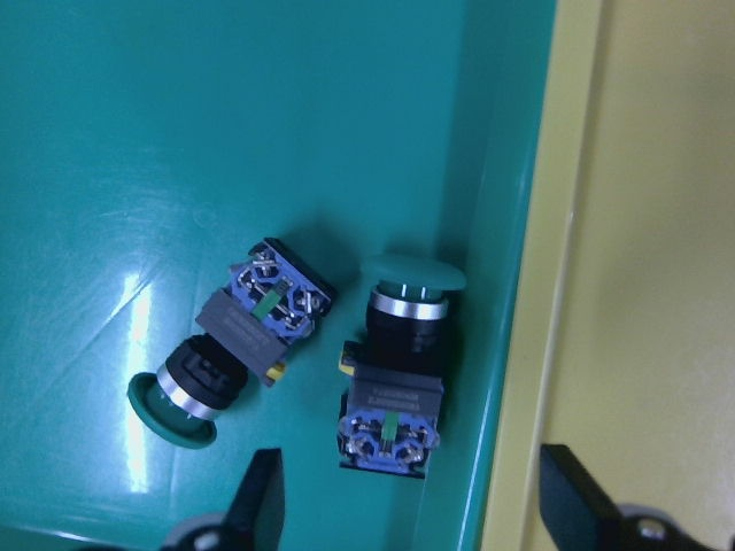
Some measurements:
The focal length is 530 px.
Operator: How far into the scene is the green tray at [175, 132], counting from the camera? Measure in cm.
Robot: 21.0 cm
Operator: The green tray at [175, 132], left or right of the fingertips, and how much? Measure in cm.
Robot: left by 8.8 cm
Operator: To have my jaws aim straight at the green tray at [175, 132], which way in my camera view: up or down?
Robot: up
